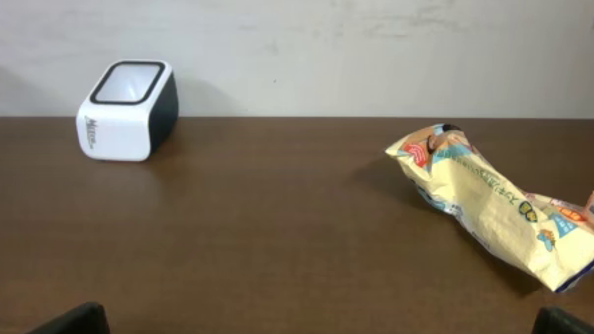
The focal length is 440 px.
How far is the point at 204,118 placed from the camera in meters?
0.650

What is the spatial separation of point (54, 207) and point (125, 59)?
0.255 meters

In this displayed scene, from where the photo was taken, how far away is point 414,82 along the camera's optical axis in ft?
1.989

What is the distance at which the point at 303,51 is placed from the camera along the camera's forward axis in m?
0.599

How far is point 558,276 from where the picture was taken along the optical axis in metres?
0.302

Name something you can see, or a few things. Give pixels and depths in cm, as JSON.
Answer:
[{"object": "scanner", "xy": [126, 109], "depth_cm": 51.0}, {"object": "yellow packet", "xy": [498, 204], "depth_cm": 35.0}]

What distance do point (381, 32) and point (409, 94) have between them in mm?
97

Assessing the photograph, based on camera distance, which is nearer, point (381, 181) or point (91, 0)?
point (381, 181)

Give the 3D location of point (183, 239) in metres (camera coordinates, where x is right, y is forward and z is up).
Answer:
(-0.103, 0.402, -0.066)

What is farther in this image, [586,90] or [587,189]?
[586,90]

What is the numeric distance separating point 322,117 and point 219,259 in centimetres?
32.1

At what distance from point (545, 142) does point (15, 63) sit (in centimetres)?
74.0

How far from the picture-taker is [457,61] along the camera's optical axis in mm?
587

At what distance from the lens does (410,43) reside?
0.582 m

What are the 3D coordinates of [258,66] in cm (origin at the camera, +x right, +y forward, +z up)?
(-5.4, 61.4, 14.1)

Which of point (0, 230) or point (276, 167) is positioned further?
point (276, 167)

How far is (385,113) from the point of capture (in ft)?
2.071

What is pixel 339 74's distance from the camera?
610 millimetres
